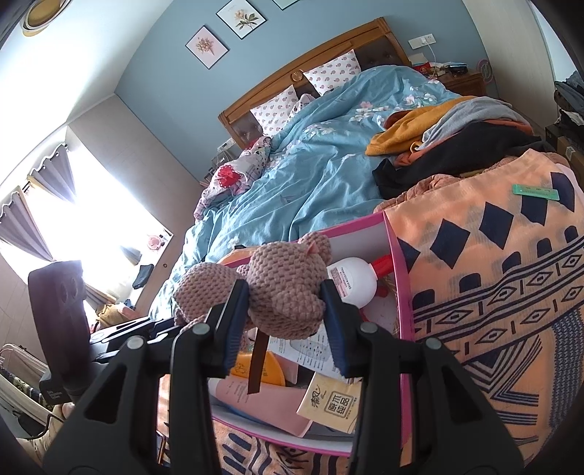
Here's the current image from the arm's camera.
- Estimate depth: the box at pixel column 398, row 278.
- 172mm
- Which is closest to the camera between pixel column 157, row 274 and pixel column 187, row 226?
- pixel column 157, row 274
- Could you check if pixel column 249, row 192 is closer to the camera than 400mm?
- no
